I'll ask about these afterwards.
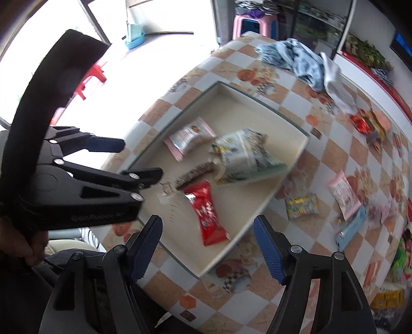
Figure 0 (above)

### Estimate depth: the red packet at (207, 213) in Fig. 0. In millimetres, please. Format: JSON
{"value_mm": 227}

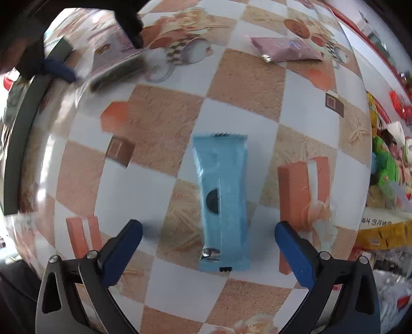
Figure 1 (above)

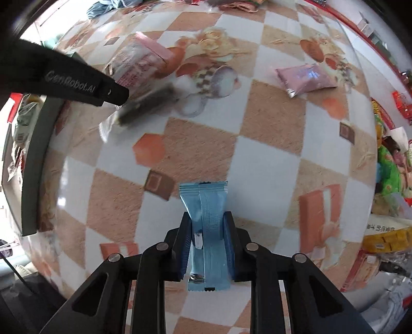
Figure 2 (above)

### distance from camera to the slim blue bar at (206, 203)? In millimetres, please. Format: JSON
{"value_mm": 114}

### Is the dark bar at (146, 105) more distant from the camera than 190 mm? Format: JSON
{"value": false}

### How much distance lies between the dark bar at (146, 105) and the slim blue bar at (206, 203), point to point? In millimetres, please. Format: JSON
{"value_mm": 106}

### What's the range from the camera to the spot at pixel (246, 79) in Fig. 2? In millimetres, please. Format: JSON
{"value_mm": 133}

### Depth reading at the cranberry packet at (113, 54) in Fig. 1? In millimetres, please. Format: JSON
{"value_mm": 94}

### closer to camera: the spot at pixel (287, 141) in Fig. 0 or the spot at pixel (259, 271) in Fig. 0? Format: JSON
{"value": "spot at pixel (259, 271) in Fig. 0"}

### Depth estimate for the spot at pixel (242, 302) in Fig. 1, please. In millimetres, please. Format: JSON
{"value_mm": 106}

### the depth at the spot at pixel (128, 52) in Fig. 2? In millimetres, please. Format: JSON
{"value_mm": 104}

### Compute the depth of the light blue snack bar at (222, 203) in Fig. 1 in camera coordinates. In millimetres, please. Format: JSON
{"value_mm": 92}

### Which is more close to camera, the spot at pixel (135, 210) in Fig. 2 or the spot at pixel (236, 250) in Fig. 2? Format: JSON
{"value": "spot at pixel (236, 250) in Fig. 2"}

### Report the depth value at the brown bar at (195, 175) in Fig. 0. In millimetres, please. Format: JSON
{"value_mm": 247}

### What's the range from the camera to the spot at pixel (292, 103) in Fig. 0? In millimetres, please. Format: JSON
{"value_mm": 284}

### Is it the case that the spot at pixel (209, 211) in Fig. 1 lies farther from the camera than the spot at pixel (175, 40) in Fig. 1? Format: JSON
{"value": false}

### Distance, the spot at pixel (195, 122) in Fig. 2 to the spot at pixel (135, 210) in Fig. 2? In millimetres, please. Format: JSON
{"value_mm": 93}

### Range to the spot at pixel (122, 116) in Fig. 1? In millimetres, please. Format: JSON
{"value_mm": 112}

